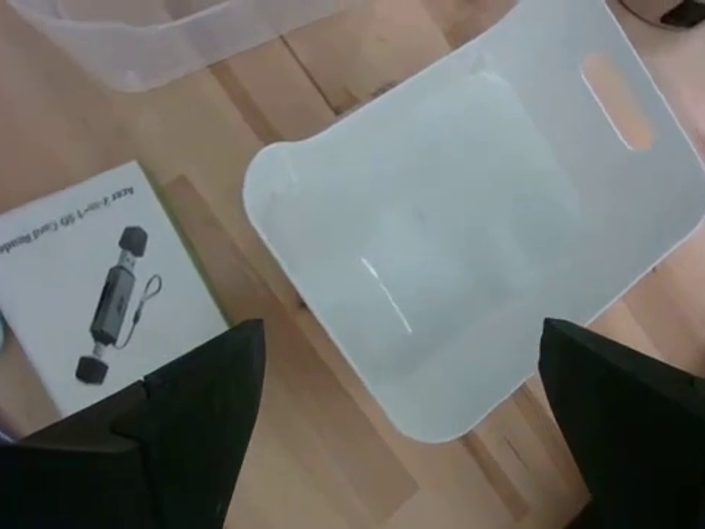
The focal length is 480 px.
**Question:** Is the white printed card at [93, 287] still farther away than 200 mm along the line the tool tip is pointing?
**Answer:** No.

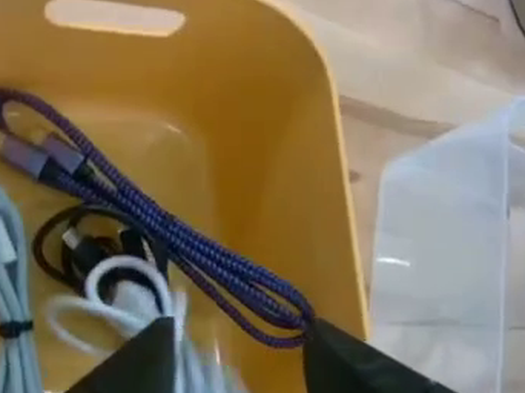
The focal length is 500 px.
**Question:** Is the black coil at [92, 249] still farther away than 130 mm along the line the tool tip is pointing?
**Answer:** No.

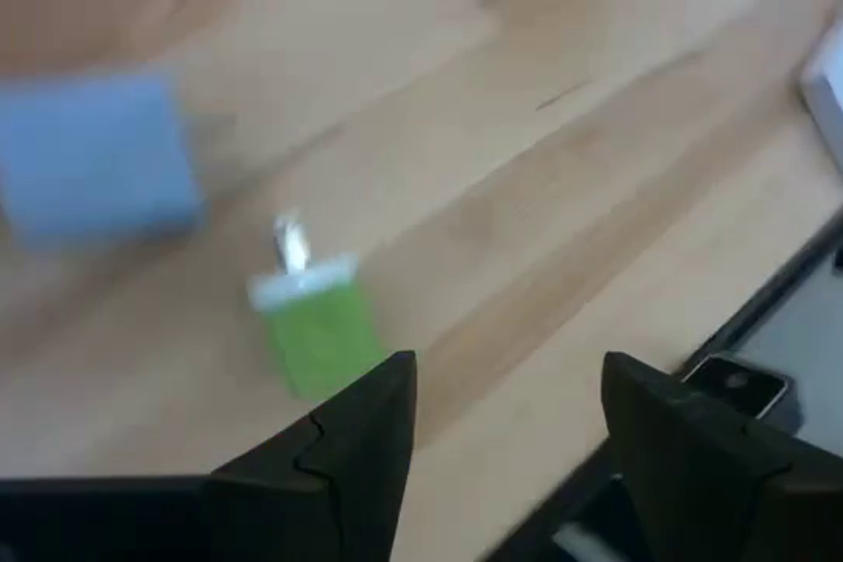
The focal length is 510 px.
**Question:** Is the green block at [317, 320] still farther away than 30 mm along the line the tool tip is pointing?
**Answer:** Yes.

